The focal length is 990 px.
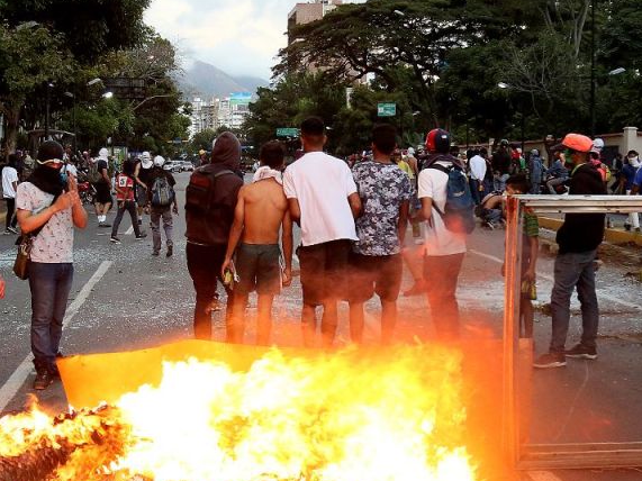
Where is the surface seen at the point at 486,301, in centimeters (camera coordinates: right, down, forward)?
(193, 72, 1176)

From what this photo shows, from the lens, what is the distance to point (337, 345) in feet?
27.8

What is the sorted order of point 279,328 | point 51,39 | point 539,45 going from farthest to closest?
point 539,45 → point 51,39 → point 279,328

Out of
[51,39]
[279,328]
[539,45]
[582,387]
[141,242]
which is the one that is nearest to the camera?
[582,387]

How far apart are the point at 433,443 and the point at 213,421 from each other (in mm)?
1122

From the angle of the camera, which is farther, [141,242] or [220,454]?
[141,242]

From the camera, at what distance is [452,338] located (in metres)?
8.34

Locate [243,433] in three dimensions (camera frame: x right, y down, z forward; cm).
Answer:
(-40, 98, 501)

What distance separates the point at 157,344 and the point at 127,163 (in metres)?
9.82

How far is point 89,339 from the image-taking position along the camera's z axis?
9.08m

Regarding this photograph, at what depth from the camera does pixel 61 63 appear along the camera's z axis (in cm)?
2912

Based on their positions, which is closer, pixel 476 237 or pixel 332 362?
pixel 332 362

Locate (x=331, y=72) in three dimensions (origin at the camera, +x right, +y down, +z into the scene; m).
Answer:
(0.61, -10.75, 63.28)

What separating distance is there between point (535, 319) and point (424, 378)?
5944 millimetres

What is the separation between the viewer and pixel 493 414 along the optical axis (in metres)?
6.42

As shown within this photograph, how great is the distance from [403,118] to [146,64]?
736 inches

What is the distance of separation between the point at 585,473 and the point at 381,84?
61246mm

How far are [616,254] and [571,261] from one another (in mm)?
9157

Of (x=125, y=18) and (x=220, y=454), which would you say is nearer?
(x=220, y=454)

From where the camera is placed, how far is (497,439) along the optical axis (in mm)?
5907

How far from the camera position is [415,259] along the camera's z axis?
11.9 meters

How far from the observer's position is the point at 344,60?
206 feet

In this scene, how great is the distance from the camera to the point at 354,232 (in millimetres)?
7482
